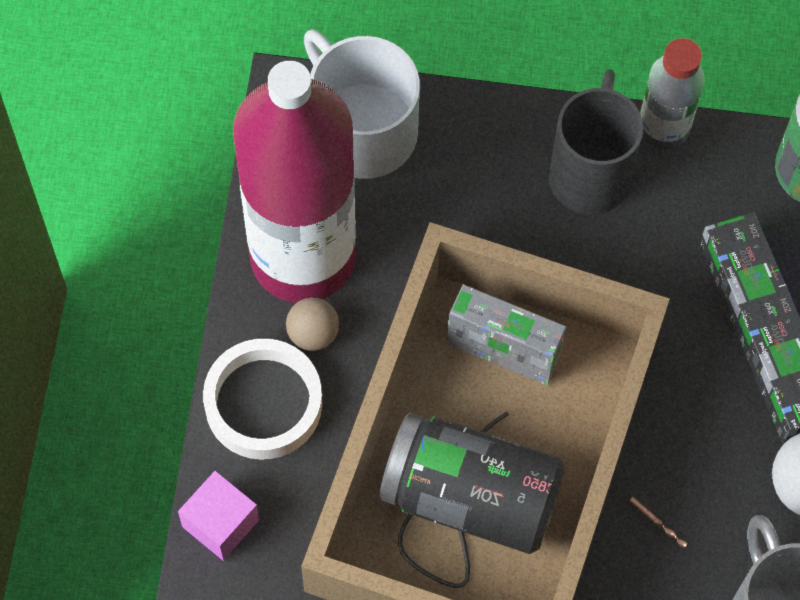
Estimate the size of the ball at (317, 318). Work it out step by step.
Actual span ≈ 4.1 cm
Edges: (294, 342), (330, 306)
Apparent span = √((330 - 294)² + (342 - 306)²) = 51 px
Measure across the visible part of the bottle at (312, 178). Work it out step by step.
Actual span ≈ 8.6 cm
Edges: (240, 188), (353, 173)
Apparent span = √((353 - 240)² + (188 - 173)²) = 114 px
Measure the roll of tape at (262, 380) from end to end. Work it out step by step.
Actual span ≈ 9.7 cm
Edges: (262, 339), (262, 458)
Apparent span = 458 - 339 = 119 px
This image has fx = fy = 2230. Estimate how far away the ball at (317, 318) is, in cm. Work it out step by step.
Depth = focal length × actual span / apparent span = 2230 × 4.1 / 51 = 179.3 cm
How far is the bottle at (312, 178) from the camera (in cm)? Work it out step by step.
Depth = focal length × actual span / apparent span = 2230 × 8.6 / 114 = 168.2 cm
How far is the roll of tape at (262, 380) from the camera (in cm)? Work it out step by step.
Depth = focal length × actual span / apparent span = 2230 × 9.7 / 119 = 181.8 cm
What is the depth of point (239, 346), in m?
1.794
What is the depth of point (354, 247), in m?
1.817
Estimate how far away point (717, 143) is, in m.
1.892
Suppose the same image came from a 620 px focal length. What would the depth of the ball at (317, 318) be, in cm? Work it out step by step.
Depth = focal length × actual span / apparent span = 620 × 4.1 / 51 = 49.8 cm
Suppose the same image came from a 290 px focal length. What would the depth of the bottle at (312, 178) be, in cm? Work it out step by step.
Depth = focal length × actual span / apparent span = 290 × 8.6 / 114 = 21.9 cm
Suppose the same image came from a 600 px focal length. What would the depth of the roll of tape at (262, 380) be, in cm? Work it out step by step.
Depth = focal length × actual span / apparent span = 600 × 9.7 / 119 = 48.9 cm
